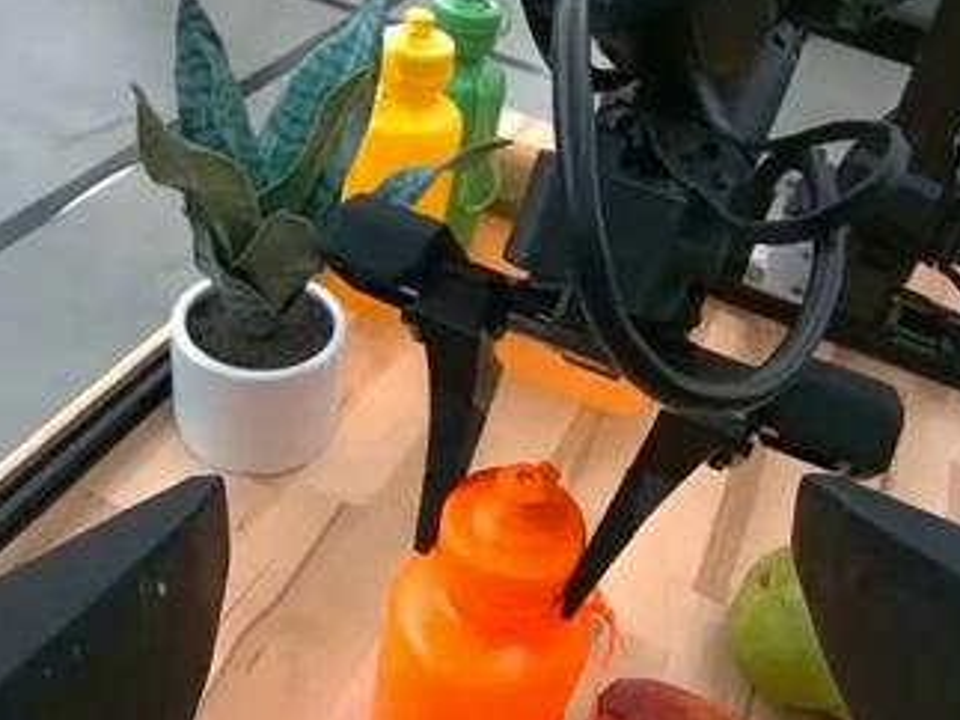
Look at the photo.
The remaining forward travel before the fingers are even with the cap @ (512, 522) is sixteen centimetres.
